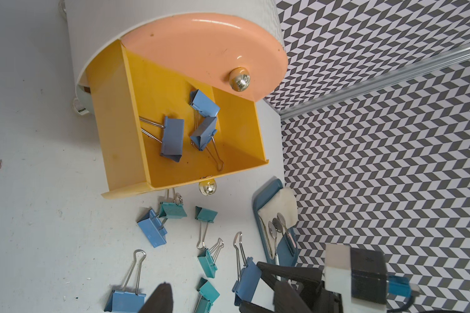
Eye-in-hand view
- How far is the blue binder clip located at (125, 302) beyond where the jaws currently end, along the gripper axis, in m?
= 0.122
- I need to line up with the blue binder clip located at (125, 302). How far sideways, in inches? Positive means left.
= 4.9
